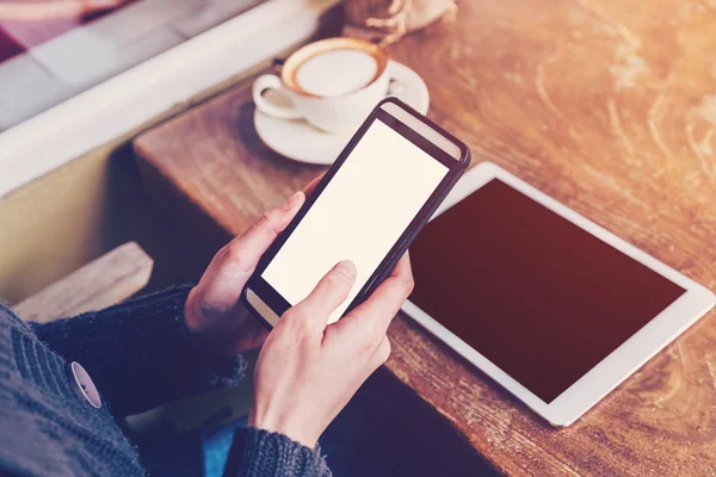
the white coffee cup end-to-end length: 108mm
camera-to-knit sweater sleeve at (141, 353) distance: 733mm
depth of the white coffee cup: 812mm
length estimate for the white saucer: 136mm
